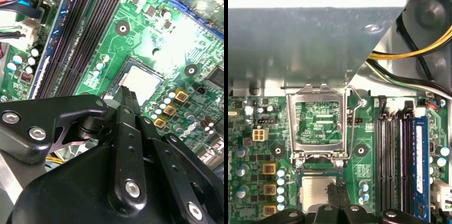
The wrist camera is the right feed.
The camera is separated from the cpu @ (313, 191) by 18.3 cm.
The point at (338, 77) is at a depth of 14.5 cm.
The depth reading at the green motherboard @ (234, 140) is 18.5 cm.
